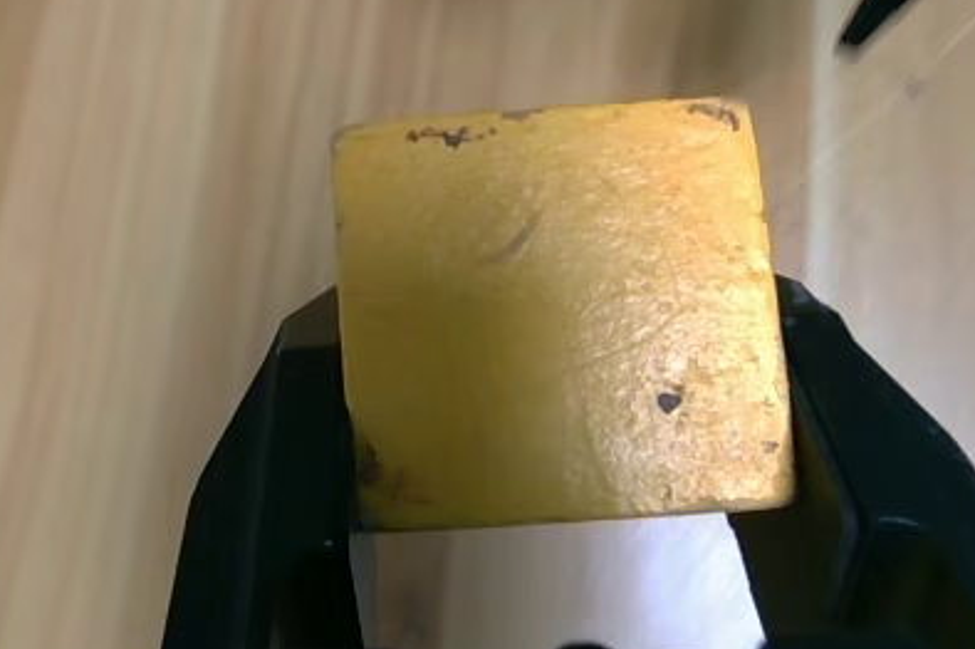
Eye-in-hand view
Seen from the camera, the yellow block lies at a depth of 9.9 centimeters.
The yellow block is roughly 4.4 centimeters across.
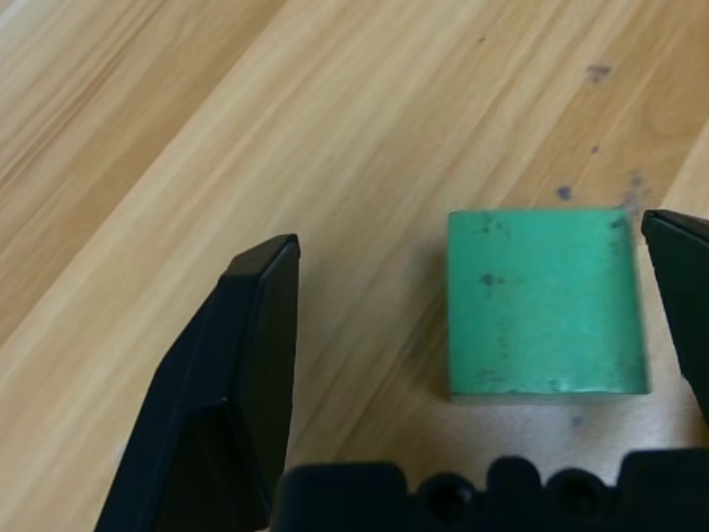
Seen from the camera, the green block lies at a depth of 12.9 centimeters.
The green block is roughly 3.9 centimeters across.
